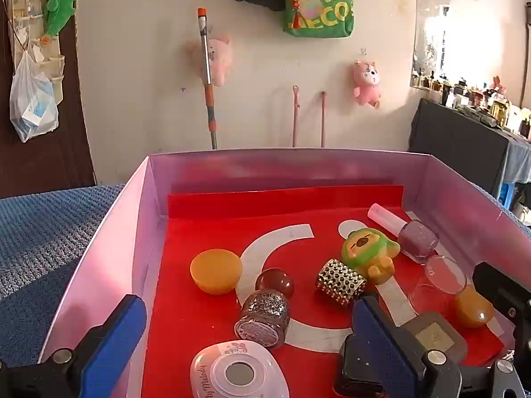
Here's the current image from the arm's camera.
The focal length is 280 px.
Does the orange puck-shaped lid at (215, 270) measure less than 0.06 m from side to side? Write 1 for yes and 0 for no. 1
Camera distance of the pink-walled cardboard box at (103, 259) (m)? approx. 0.145 m
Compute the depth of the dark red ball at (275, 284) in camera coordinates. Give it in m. approx. 0.176 m
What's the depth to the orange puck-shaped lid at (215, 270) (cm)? approx. 19.4 cm
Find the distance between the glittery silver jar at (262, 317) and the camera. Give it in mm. approx. 150 mm
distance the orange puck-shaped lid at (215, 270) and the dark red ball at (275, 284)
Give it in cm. approx. 4.5 cm
